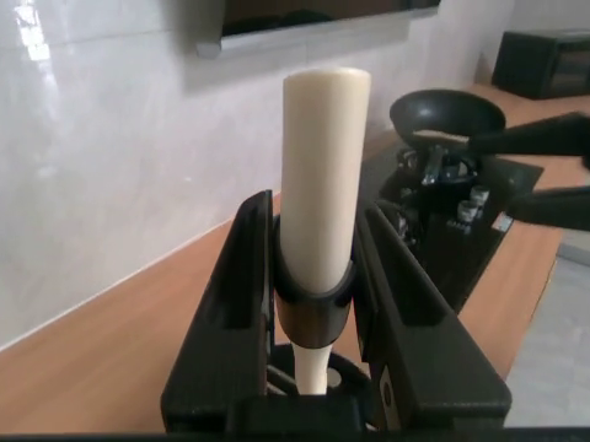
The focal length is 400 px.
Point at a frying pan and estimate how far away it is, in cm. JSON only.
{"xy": [448, 116], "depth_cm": 104.1}
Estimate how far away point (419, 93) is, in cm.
105.6
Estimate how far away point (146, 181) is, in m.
0.668
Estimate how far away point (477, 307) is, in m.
0.606
